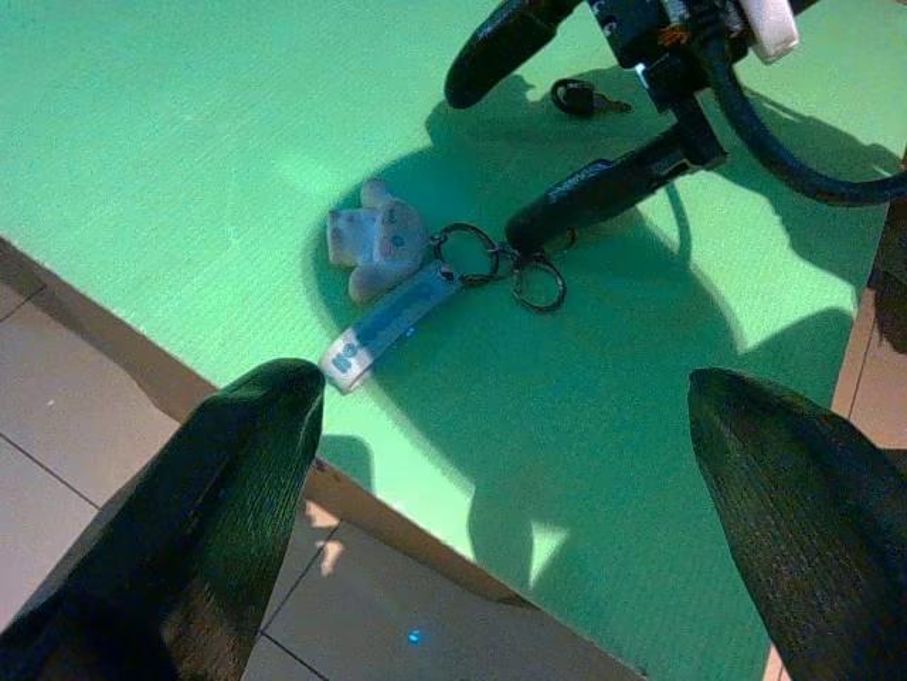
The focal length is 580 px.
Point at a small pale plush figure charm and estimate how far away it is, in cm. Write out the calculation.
Position in the image: (379, 240)
Edges: (338, 264), (413, 210)
Size in pixels = sqrt((413 - 338)^2 + (264 - 210)^2) = 92 px
Physical size ≈ 3.5 cm
Depth = focal length * physical size / size in pixels = 580 * 3.5 / 92 = 22.1 cm
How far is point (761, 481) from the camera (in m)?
0.080
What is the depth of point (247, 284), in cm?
21.5
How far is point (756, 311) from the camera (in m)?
0.247
